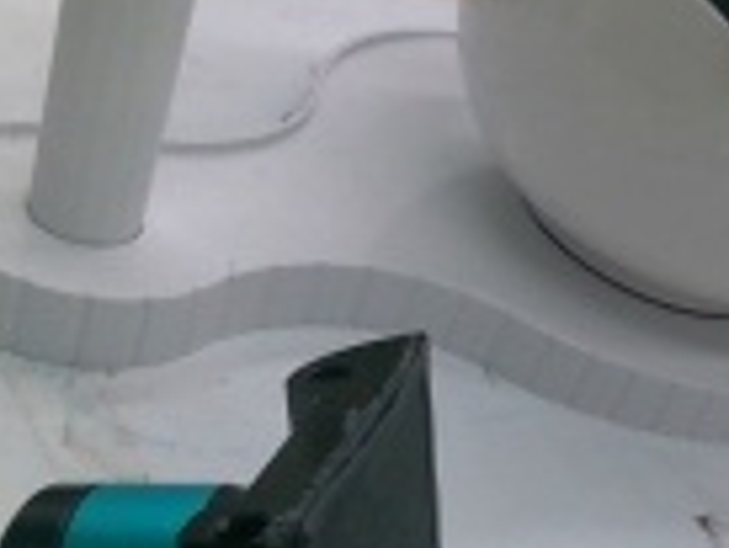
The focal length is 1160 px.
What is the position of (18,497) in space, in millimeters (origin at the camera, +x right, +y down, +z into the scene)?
(-52, 36, 196)

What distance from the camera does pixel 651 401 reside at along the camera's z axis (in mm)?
256

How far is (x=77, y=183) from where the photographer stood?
22.7 cm

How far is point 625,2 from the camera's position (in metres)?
0.229

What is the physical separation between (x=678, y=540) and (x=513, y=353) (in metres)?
0.056

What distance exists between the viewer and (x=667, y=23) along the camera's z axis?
22.4 cm

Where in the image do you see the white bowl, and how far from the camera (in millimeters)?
(694,93), 226 millimeters

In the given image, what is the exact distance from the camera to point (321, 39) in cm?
36.7

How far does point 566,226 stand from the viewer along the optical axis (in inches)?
10.59

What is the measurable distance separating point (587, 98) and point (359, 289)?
2.47 inches

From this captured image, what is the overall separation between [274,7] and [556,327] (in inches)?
6.42

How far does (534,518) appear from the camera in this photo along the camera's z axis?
22.4 centimetres

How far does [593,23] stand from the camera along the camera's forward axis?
0.235m

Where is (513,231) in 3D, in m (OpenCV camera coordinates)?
(0.037, -0.011, 0.288)
